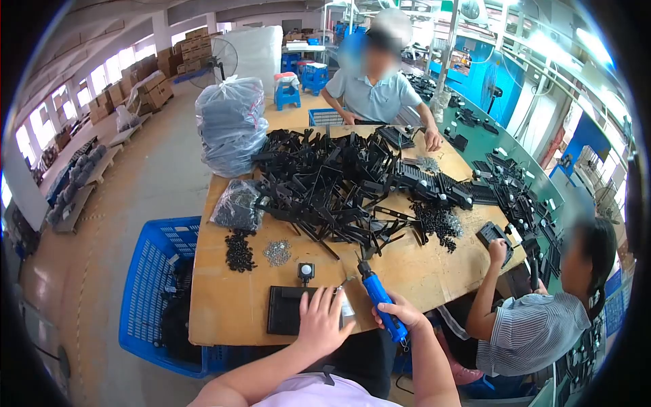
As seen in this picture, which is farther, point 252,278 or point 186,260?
point 186,260

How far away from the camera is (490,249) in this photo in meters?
0.518

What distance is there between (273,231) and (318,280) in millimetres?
207

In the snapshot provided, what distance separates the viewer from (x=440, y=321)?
0.678 metres

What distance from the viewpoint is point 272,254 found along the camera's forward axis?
57.5cm

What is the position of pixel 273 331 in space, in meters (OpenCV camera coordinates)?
(-0.117, 0.291, 0.419)

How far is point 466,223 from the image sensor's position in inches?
26.50

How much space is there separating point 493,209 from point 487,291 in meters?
0.505

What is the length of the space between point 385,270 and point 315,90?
3491mm

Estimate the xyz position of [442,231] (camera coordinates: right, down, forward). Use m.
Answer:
(0.414, 0.086, 0.644)

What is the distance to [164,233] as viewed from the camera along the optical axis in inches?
30.11

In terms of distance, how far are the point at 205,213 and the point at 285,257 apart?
1.081 feet

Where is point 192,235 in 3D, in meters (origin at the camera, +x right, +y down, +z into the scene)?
(-0.599, 0.129, 0.813)

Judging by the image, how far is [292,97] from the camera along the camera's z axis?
2840 millimetres

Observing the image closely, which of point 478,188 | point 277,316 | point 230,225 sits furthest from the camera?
point 478,188

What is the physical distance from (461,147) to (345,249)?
102.6 cm

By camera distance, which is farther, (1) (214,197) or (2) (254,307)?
(1) (214,197)

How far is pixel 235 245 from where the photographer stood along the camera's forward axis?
579 millimetres

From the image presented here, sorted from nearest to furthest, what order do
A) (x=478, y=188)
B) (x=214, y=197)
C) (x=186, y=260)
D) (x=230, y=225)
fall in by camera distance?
(x=230, y=225) < (x=214, y=197) < (x=478, y=188) < (x=186, y=260)

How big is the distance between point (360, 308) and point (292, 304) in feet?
0.582

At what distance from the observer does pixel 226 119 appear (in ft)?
1.910

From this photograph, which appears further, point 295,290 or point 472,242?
point 472,242

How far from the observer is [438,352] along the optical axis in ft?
1.103
